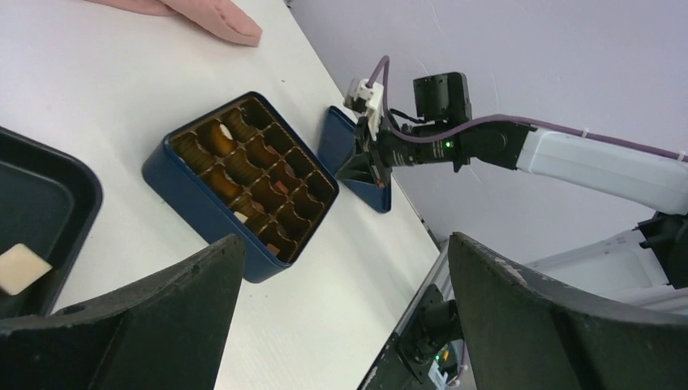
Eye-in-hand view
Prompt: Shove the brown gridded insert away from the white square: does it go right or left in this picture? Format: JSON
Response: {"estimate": "right"}

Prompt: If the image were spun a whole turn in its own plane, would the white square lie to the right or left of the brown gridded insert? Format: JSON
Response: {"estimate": "left"}

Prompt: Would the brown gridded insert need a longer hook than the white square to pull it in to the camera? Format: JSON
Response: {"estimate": "yes"}

